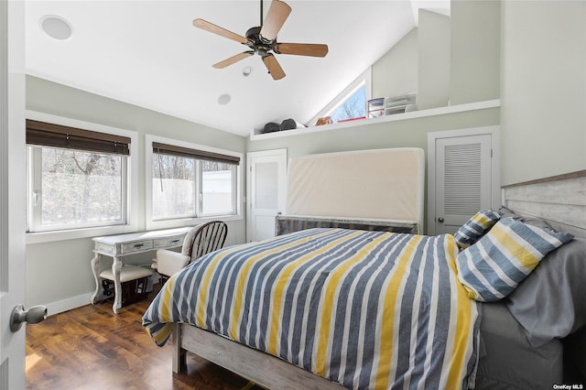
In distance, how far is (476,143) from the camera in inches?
129

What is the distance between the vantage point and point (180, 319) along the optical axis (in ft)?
5.66

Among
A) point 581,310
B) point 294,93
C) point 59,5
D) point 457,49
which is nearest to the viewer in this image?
point 581,310

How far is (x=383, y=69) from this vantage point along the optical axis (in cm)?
519

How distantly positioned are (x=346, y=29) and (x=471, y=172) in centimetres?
264

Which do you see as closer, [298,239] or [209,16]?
[298,239]

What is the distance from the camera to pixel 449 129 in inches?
135

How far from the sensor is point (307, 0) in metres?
3.30

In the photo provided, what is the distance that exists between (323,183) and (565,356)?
3069mm

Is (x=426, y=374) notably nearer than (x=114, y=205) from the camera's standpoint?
Yes

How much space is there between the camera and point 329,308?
1.32 m

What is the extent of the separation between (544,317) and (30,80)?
4.10 m

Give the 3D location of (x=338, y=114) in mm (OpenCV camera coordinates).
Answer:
(941, -1664, 5664)

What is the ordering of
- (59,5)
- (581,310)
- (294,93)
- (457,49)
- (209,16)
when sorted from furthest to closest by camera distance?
(294,93) → (457,49) → (209,16) → (59,5) → (581,310)

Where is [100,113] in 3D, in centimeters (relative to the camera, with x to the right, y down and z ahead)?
(-223, -94, 316)

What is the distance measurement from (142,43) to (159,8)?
1.40 feet

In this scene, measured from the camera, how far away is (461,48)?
3.50 metres

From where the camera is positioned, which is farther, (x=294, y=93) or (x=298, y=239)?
(x=294, y=93)

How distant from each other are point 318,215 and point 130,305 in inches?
98.8

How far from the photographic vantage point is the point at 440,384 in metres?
1.03

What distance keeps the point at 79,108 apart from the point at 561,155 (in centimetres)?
416

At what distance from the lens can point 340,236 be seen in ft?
8.34

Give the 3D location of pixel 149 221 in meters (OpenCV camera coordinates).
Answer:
(-1.90, 0.35, 3.62)
